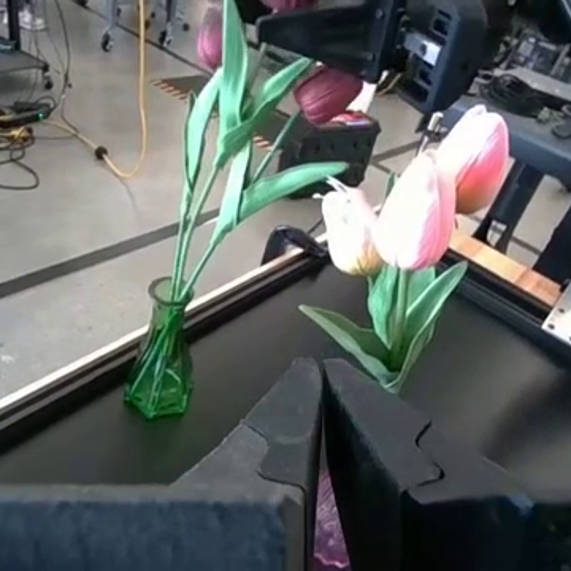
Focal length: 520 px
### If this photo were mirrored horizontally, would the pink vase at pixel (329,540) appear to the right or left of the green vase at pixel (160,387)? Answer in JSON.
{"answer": "left"}

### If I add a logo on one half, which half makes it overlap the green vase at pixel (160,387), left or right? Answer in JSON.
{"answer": "left"}

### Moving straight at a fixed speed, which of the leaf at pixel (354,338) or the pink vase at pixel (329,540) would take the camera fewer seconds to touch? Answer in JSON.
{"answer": "the leaf"}

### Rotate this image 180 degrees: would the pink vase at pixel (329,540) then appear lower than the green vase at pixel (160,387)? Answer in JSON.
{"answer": "no"}

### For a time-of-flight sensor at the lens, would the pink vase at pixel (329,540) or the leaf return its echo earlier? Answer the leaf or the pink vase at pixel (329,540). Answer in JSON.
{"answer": "the leaf"}

